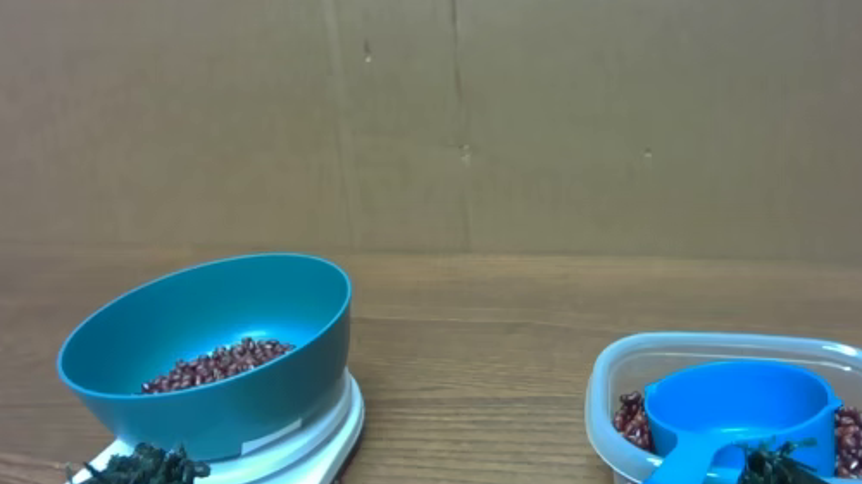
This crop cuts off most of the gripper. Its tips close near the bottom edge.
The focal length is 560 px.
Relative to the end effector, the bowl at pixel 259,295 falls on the left.
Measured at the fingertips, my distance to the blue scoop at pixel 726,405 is 0.265 m.
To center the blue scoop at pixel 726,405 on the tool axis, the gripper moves 0.144 m to the right and 0.127 m down.
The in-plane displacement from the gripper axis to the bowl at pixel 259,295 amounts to 0.157 m to the left and 0.118 m down.
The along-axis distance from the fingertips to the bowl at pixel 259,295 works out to 0.300 m.
